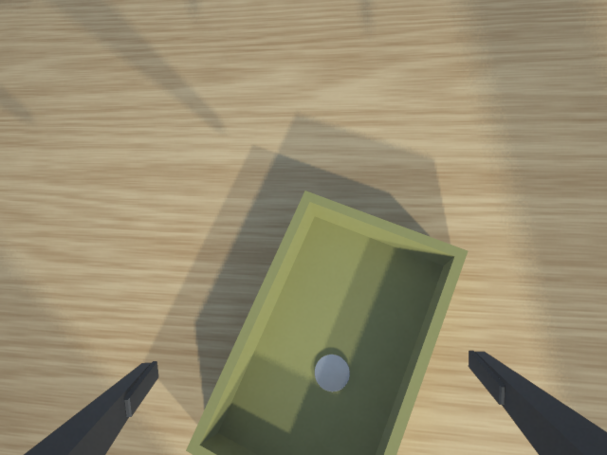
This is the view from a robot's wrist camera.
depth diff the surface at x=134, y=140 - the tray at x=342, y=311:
5.8cm.
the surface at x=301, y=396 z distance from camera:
23.4cm.
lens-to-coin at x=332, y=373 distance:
23.3cm.
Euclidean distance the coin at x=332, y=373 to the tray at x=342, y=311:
3.7cm.
